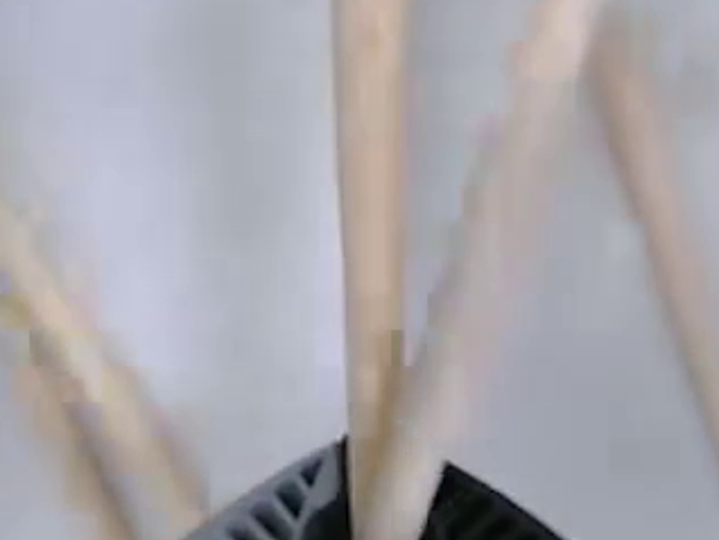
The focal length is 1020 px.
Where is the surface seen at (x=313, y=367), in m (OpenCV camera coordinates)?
(-0.007, 0.014, 0.145)

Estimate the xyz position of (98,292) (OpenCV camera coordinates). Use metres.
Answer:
(-0.035, 0.003, 0.141)

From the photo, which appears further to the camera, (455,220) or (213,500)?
(213,500)

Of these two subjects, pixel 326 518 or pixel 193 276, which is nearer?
pixel 326 518

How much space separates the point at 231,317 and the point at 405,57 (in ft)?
0.144

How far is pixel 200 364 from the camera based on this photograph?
0.146 meters

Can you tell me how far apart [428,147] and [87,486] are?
0.075 m

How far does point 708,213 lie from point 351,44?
5.1 cm

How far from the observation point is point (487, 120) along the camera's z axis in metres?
0.126

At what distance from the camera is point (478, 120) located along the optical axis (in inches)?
4.98

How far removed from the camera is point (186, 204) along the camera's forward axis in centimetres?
13.4

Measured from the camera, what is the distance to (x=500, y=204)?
131mm

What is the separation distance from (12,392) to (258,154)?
2.07 inches

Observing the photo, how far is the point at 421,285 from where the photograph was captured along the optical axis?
0.443 feet

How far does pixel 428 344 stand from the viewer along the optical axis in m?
0.137

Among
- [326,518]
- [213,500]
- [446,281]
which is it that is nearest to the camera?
[326,518]

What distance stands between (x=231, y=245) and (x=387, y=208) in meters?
0.023

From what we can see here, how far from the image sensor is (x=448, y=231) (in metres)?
0.132

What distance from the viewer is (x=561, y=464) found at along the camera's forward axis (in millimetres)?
151

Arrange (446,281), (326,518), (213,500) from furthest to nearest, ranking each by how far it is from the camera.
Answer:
(213,500)
(446,281)
(326,518)

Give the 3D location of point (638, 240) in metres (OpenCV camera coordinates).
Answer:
(0.037, -0.004, 0.133)

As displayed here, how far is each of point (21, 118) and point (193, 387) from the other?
0.044 meters

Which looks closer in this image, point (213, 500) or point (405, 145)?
point (405, 145)
